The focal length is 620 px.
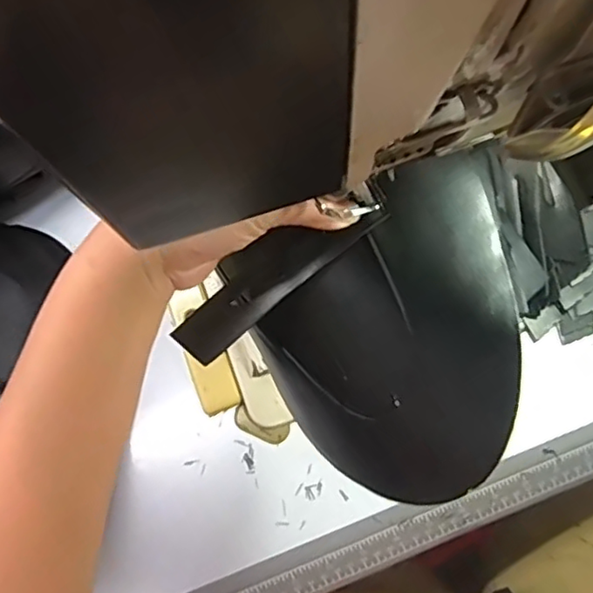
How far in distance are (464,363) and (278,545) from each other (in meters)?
0.22

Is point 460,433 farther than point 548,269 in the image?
No

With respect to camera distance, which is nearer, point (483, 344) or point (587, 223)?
point (483, 344)

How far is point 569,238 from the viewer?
1.423 ft

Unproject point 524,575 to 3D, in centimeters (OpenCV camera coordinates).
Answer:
(20.4, 24.9, 54.1)

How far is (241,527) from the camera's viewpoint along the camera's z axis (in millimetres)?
439

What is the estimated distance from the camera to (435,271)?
0.28 m

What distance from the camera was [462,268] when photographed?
282 millimetres

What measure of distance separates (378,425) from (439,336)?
0.06 m

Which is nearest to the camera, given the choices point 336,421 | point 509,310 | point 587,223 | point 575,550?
point 509,310

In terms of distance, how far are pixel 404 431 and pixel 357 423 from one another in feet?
0.09

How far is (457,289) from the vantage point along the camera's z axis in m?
0.28

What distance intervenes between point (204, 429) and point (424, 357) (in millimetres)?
228

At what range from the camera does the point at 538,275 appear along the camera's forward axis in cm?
43.8

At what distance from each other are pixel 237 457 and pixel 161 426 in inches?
2.43

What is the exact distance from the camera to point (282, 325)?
32.4 centimetres

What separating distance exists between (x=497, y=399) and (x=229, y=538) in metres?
0.24

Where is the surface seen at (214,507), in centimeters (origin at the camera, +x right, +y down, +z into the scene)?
(-5.6, 14.9, 44.5)

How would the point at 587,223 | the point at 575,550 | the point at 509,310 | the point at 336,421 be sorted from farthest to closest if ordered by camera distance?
the point at 575,550, the point at 587,223, the point at 336,421, the point at 509,310

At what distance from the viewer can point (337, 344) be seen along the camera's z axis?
31.1cm

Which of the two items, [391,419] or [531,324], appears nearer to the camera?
[391,419]

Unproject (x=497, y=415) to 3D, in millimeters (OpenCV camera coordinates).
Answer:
(92, 55, 277)

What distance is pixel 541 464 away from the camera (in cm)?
43.2
